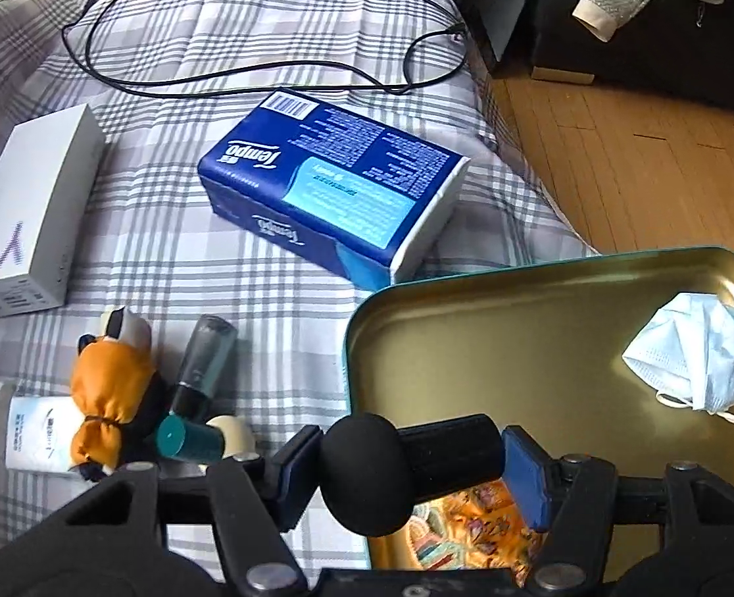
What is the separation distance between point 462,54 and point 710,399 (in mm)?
406

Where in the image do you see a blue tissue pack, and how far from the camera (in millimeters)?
(334, 185), 297 millimeters

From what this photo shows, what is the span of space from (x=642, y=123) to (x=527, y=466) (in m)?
1.127

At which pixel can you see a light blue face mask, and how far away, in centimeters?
(698, 353), 24.8 centimeters

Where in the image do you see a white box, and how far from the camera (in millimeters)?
(35, 212), 315 millimeters

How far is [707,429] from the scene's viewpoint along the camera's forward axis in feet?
0.855

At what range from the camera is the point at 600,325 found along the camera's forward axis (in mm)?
302

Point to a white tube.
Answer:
[42, 434]

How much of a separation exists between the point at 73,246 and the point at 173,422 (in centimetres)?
21.5

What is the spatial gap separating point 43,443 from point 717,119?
1442mm

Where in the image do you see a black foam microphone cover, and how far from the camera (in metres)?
[380,472], 0.124 metres

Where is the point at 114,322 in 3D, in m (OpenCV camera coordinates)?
(-0.154, 0.013, 0.271)

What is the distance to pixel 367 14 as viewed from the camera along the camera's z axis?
1.600 ft

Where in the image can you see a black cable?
(248, 14)

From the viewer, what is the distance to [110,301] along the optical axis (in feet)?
1.100

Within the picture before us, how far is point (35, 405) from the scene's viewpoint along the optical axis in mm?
271

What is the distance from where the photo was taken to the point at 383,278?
0.969 feet

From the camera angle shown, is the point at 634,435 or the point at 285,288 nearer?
the point at 634,435

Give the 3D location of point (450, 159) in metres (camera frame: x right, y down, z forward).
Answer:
(0.052, -0.090, 0.306)

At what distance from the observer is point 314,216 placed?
291 mm

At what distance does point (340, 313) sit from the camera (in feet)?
1.058

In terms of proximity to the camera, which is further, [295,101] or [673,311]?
[295,101]

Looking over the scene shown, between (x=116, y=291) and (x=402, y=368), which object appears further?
(x=116, y=291)
